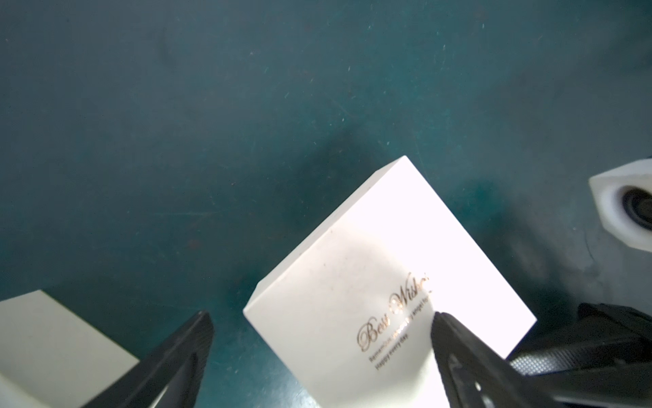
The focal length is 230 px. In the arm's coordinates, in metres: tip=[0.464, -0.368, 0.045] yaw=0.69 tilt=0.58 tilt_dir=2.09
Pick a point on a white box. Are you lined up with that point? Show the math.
White box: pixel (390, 262)
Where the gripper would land: (323, 328)
Gap right in the image ≈ 0.027 m
Gap up in the image ≈ 0.026 m
Image right, in the arm's axes = (cos(yaw), sin(yaw)) = (cos(0.69), sin(0.69)) = (0.771, 0.637)
Image up, in the arm's axes = (-sin(yaw), cos(yaw)) = (-0.637, 0.771)
Move = gap right × image right + gap up × image up = 0.027 × (0.771, 0.637) + 0.026 × (-0.637, 0.771) = (0.004, 0.037) m
Target = tip + move = (0.464, -0.368) + (0.004, 0.037) = (0.468, -0.331) m
Distance to move = √(0.004² + 0.037²) = 0.037 m
Lined up (within 0.02 m)? 0.037 ≥ 0.02, so no
